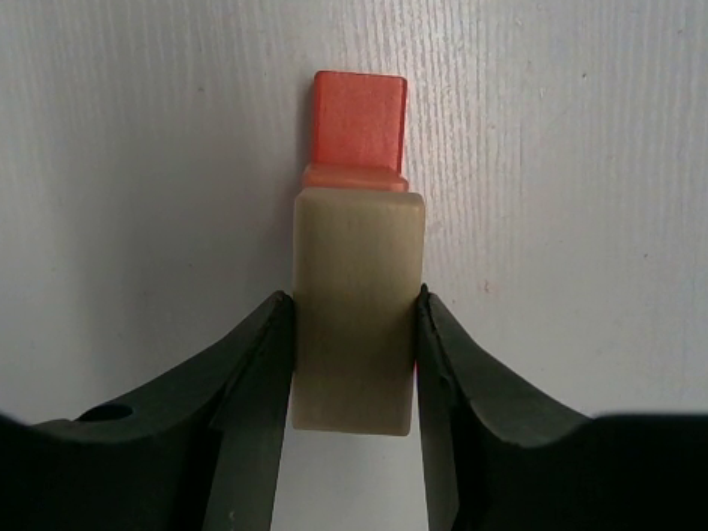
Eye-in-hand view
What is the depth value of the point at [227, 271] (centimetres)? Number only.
22.9
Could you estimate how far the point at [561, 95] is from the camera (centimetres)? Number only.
21.9
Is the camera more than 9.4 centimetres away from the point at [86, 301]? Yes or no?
yes
